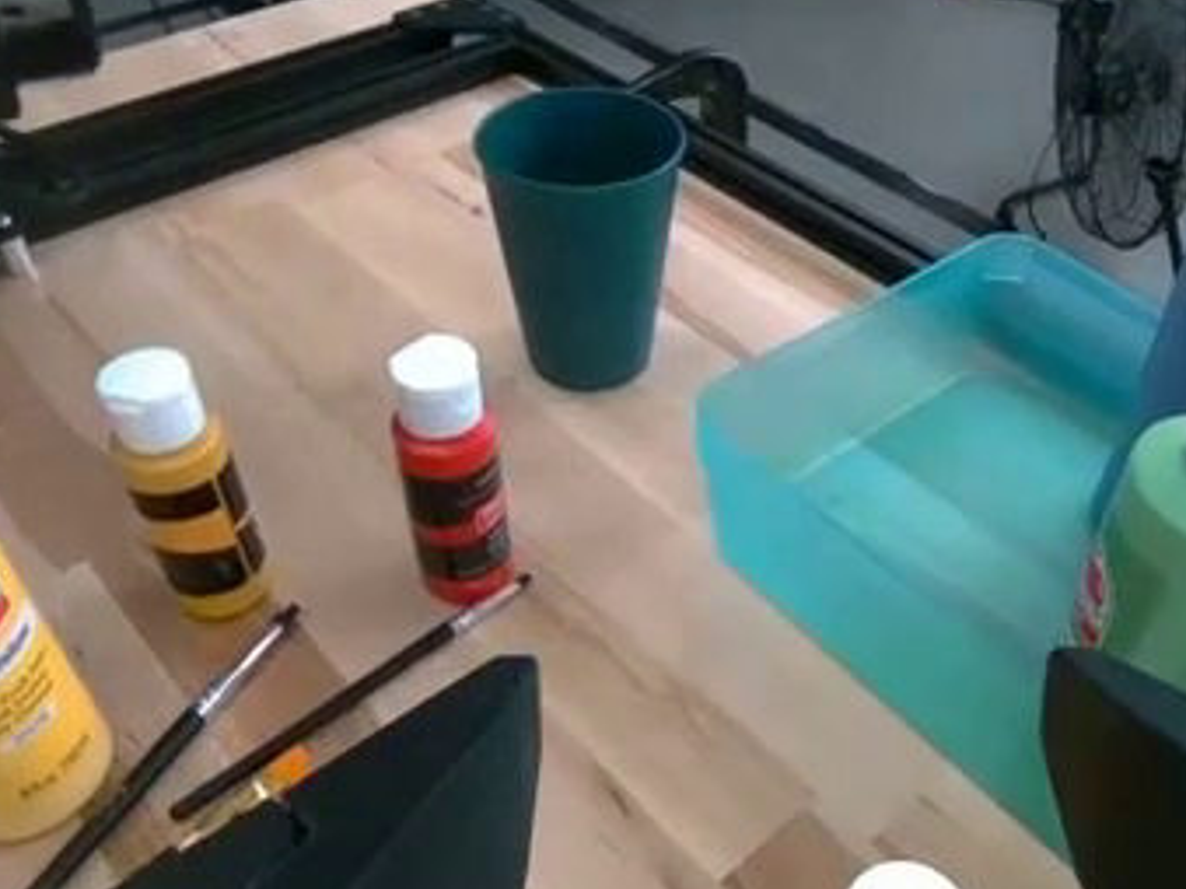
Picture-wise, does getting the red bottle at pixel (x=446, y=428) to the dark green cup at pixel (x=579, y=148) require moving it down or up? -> up
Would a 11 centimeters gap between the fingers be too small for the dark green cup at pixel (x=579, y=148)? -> nope
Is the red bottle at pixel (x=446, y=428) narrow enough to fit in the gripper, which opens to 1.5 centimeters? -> nope
